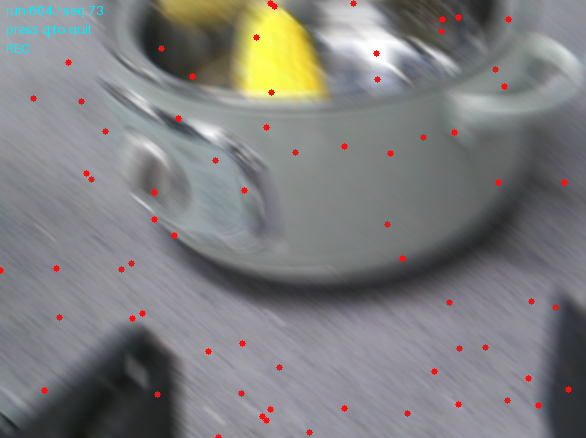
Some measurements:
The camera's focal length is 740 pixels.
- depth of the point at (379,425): 35.8 cm
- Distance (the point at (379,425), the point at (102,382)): 28.0 cm
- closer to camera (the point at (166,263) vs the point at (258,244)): the point at (258,244)
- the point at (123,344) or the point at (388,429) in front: the point at (123,344)
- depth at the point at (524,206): 45.4 cm
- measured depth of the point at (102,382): 9.7 cm
